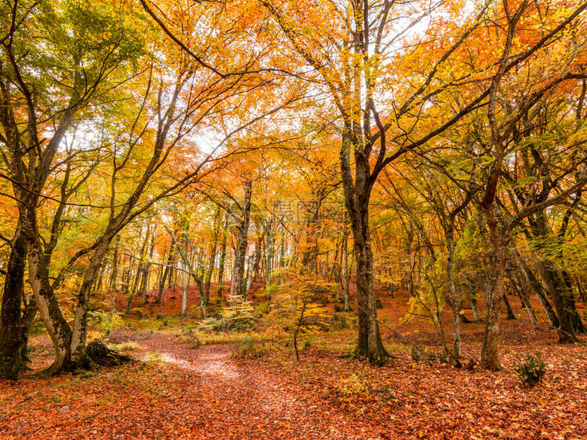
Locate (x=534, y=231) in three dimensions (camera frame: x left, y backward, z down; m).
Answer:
(-10.03, -11.21, 0.48)

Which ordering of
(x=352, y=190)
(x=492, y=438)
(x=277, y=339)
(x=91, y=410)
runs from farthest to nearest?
(x=277, y=339) > (x=352, y=190) > (x=91, y=410) > (x=492, y=438)

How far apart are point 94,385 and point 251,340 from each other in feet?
17.6

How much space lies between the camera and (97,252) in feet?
22.0

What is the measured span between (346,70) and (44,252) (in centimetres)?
944

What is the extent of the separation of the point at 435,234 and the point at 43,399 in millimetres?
25120

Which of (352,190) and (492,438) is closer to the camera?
(492,438)

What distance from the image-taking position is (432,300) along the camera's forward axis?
39.8 ft

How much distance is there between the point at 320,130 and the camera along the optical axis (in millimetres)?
7376

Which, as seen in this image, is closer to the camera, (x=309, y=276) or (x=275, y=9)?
(x=275, y=9)

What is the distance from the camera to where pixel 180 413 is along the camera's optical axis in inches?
196

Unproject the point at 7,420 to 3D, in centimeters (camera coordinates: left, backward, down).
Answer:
(478, -416, 335)

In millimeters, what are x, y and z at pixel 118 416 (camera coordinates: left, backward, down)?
(3179, -4605, 3572)

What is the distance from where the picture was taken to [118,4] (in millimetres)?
4376

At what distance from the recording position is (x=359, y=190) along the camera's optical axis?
8.04 meters

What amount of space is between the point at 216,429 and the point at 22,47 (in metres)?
8.25

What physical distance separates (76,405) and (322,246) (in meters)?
13.3

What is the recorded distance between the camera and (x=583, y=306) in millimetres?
20443

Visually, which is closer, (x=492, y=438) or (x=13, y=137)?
(x=492, y=438)

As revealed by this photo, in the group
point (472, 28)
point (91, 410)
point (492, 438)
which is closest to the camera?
point (492, 438)

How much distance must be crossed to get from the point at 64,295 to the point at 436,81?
15.1 m

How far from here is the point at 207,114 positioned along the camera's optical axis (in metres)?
6.97

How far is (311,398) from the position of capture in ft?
17.8
